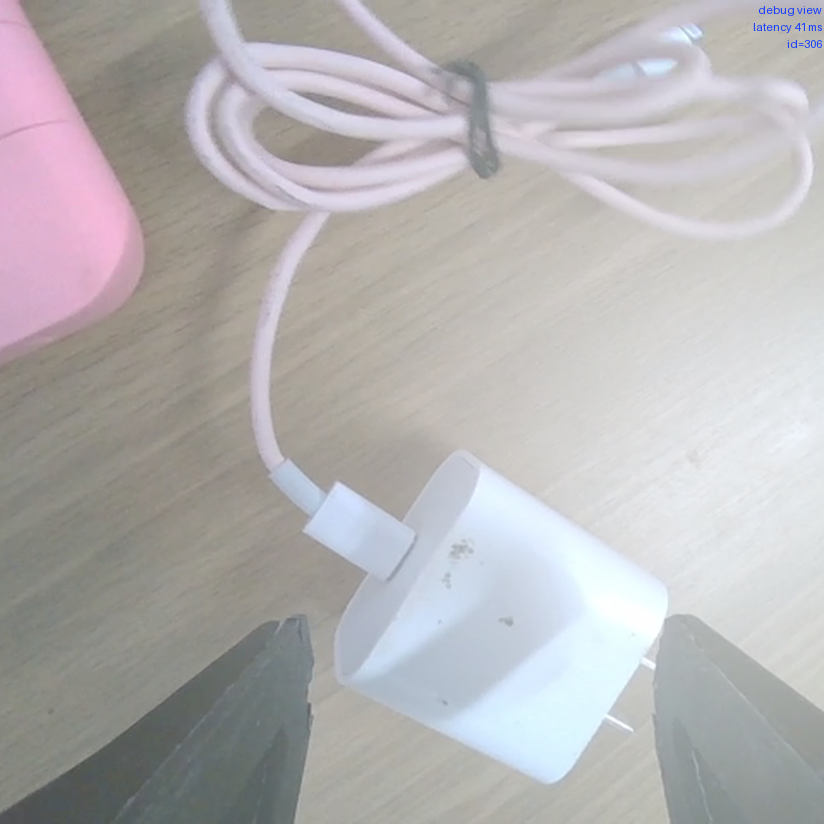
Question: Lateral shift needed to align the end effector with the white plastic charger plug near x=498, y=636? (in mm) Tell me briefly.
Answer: Roughly 3 mm right.

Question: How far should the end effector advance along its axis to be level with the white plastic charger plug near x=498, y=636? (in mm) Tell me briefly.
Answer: Estimated 11 mm.

